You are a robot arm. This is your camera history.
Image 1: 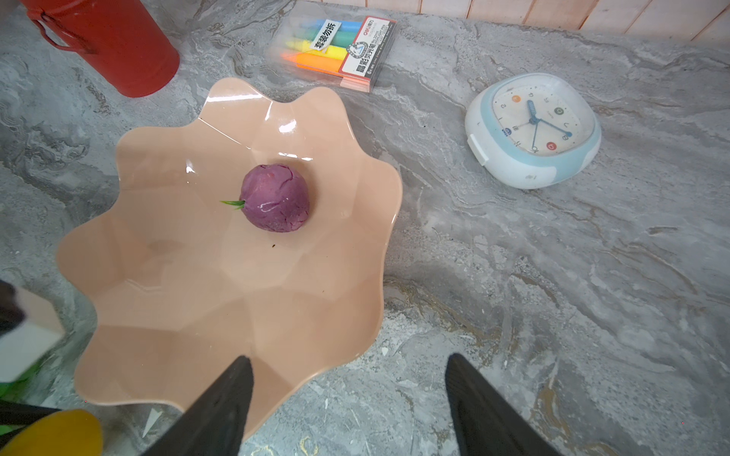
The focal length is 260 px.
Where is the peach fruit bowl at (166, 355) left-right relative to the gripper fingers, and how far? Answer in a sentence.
The horizontal offset in the image from the tool tip to the peach fruit bowl at (166, 355) is 129 mm left.

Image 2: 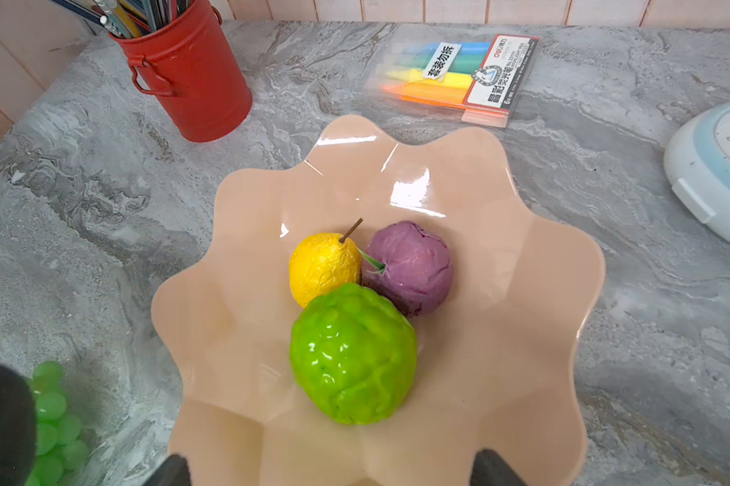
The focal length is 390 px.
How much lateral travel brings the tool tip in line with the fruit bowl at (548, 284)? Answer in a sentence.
The TCP must translate sideways to align with the fruit bowl at (548, 284), by 122 mm right.

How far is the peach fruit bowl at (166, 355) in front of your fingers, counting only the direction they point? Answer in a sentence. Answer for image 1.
The approach depth from the fingertips to the peach fruit bowl at (166, 355) is about 64 mm.

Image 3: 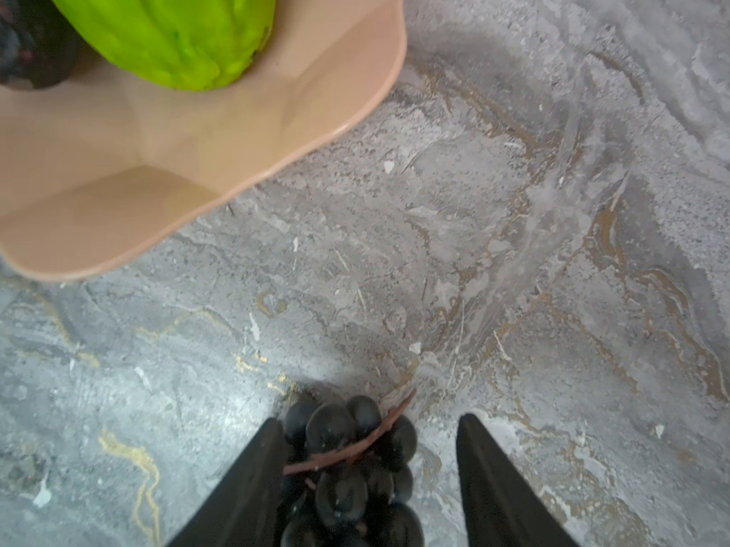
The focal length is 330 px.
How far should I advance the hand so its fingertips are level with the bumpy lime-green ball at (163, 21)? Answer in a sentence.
The forward offset of the bumpy lime-green ball at (163, 21) from the gripper's fingertips along the gripper's axis is 59 mm.

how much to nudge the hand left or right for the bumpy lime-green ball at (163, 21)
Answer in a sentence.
In the left-right direction, the bumpy lime-green ball at (163, 21) is displaced from the claw by 61 mm left.

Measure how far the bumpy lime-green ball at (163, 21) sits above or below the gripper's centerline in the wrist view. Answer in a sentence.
The vertical component of the bumpy lime-green ball at (163, 21)'s offset from the gripper axis, in the wrist image, is 100 mm up.

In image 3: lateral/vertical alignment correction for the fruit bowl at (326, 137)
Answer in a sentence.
To aim the arm at the fruit bowl at (326, 137), jog it 11 mm left and 70 mm up.

